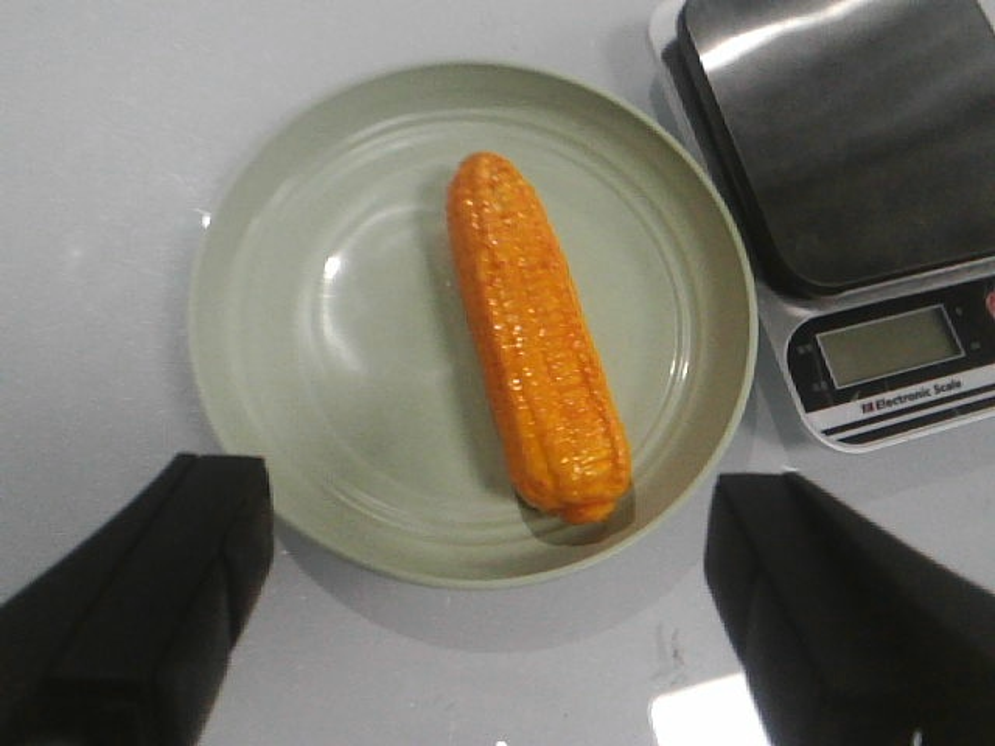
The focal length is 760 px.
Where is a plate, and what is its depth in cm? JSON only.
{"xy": [313, 311], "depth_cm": 27.9}
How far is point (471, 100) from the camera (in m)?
0.306
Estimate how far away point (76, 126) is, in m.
0.304
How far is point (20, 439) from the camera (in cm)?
26.3
